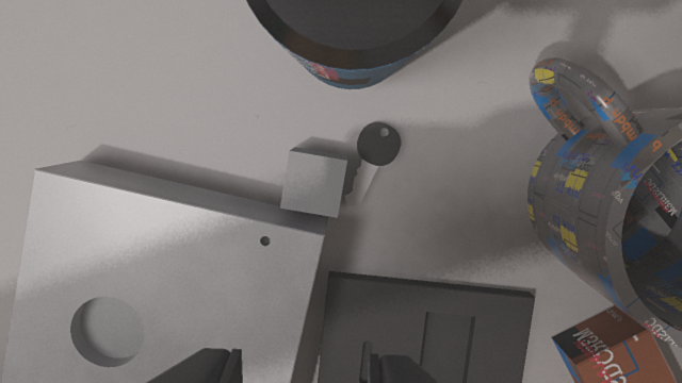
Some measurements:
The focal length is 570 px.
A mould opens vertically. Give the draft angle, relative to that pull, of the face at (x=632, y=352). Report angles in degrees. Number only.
90
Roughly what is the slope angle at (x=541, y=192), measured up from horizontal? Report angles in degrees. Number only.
88
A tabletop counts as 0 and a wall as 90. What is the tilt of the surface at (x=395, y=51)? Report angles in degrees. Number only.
45
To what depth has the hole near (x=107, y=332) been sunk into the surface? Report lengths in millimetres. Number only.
9
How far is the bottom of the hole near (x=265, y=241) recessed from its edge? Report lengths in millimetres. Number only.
5
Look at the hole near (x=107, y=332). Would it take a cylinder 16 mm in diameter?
Yes.
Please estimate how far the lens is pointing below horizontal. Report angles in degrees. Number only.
82
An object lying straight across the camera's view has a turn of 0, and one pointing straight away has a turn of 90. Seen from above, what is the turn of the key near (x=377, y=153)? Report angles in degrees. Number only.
65
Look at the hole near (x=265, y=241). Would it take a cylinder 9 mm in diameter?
No.
